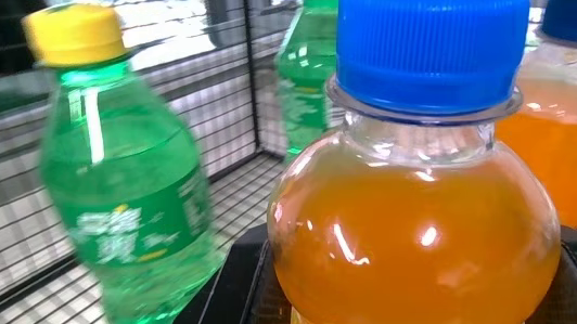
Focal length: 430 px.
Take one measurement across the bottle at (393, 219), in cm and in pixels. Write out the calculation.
Real size ≈ 5.0 cm
Edge pixels: (268, 219), (555, 219)
Size in the image = 555 - 268 = 287 px
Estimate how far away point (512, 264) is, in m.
0.067
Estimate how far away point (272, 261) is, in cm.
7.7
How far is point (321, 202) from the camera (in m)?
0.071
